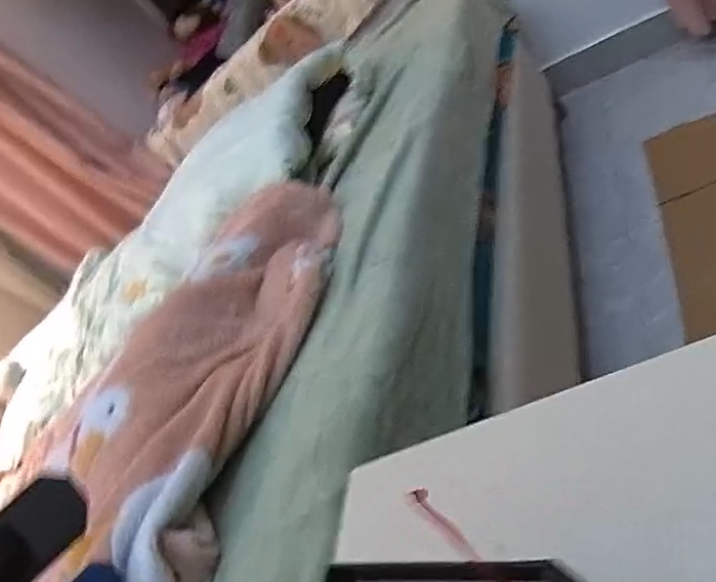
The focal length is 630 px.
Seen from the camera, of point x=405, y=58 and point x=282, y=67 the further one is point x=282, y=67.
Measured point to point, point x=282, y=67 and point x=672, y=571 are 68.1 inches apart.
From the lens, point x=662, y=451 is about 8.6 inches away.
